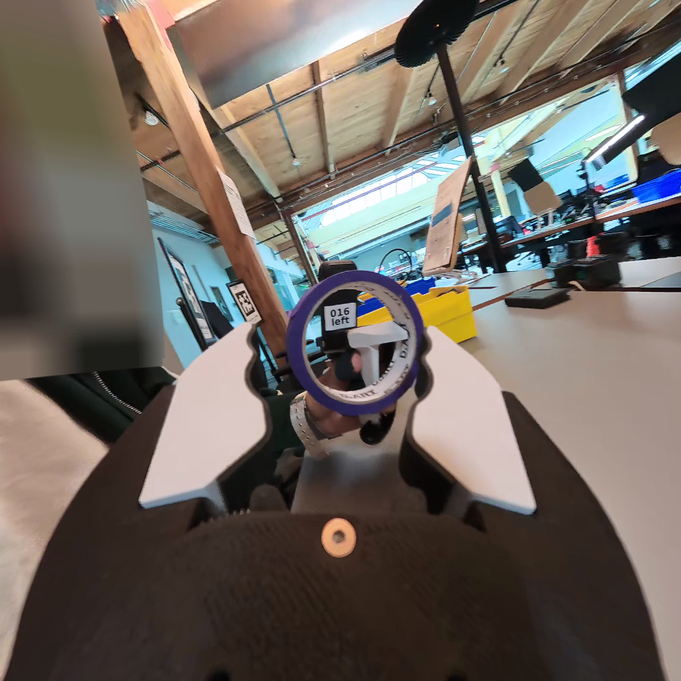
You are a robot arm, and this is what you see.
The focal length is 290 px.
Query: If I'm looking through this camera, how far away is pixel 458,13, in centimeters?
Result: The image puts pixel 458,13 at a depth of 133.0 cm.
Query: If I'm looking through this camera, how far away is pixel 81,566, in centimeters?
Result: The image puts pixel 81,566 at a depth of 4.9 cm.
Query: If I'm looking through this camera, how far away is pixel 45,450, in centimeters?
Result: The image puts pixel 45,450 at a depth of 23.0 cm.
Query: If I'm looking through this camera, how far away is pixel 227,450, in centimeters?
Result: The image puts pixel 227,450 at a depth of 6.9 cm.
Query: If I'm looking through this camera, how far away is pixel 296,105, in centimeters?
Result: The image puts pixel 296,105 at a depth of 378.6 cm.
